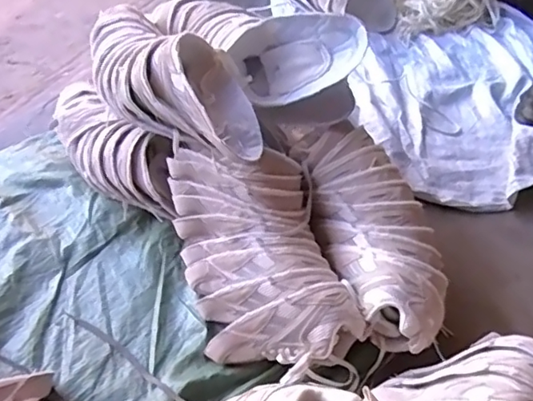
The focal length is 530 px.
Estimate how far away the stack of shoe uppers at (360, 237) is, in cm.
85.3
